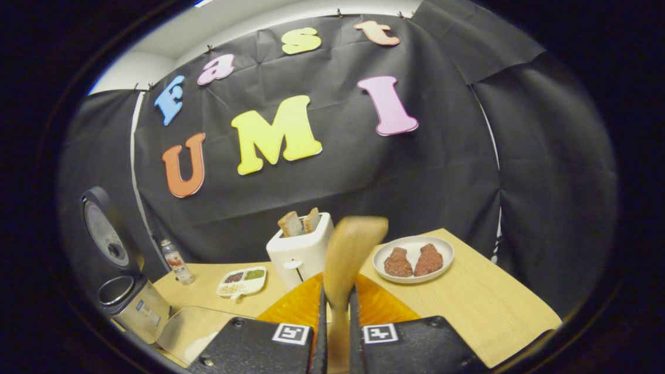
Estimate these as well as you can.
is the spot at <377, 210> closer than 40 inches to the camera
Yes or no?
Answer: yes
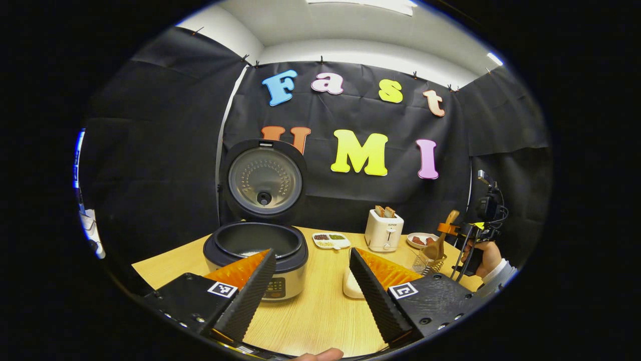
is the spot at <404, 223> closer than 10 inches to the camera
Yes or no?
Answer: no
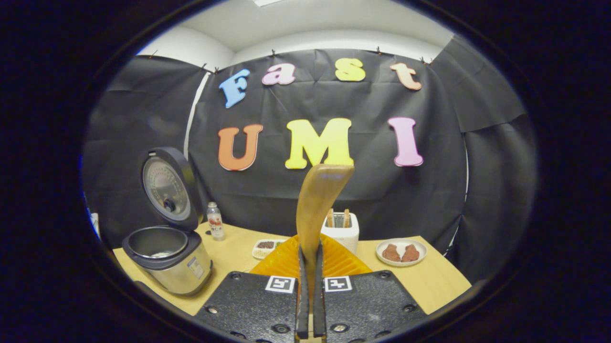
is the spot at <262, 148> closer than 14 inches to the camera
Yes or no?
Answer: no
